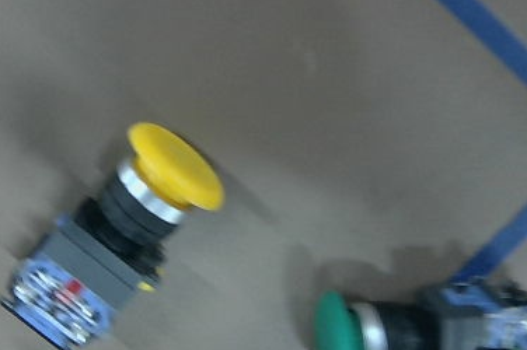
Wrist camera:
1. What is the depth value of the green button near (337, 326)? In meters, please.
approximately 0.220 m
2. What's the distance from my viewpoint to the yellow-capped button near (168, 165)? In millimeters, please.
approximately 208 mm
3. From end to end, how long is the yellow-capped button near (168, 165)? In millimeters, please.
approximately 39 mm
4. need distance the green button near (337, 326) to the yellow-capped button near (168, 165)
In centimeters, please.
approximately 7.9 cm
